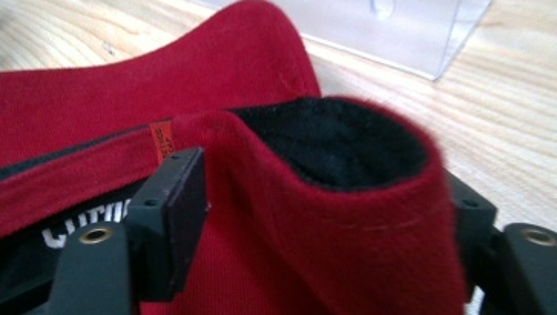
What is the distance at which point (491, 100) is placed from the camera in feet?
0.47

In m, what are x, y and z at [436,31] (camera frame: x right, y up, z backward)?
(0.061, 0.048, -0.130)

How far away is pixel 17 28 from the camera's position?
0.834 ft

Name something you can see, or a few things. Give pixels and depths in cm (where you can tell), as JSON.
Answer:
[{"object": "red cap", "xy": [250, 77], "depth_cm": 15.4}, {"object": "clear plastic rack", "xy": [373, 14]}]

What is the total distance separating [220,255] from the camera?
0.10m

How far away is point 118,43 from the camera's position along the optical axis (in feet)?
0.71

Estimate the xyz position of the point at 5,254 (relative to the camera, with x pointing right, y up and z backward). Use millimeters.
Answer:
(-97, -34, -114)

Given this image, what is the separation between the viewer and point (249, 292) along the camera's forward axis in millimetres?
97

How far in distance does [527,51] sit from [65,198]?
7.91 inches

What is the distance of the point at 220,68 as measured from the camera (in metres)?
0.17

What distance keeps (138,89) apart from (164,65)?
0.063ft

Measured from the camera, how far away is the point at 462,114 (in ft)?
0.46

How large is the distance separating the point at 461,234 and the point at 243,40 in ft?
0.42

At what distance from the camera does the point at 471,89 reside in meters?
0.15

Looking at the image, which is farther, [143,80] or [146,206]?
[143,80]

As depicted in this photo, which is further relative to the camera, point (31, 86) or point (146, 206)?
point (31, 86)

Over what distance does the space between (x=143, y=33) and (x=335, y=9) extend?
5.21 inches

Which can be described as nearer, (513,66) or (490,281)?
(490,281)
